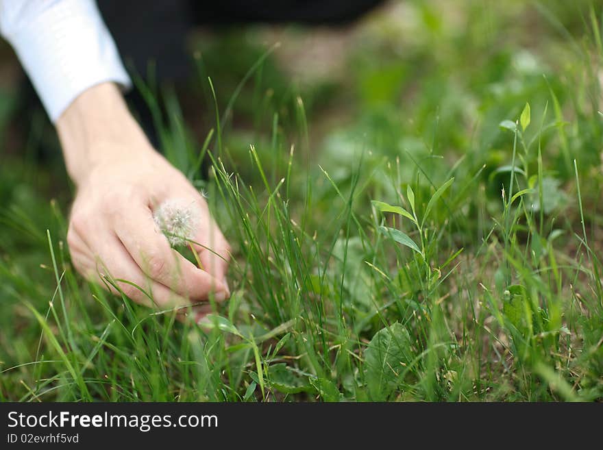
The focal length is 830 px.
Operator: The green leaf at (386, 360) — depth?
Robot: 54.0 cm
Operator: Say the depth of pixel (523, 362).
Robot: 51.9 cm
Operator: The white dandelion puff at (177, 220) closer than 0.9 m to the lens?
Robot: yes
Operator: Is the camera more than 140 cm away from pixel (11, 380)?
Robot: no
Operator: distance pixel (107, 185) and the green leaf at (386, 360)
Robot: 21.8 cm
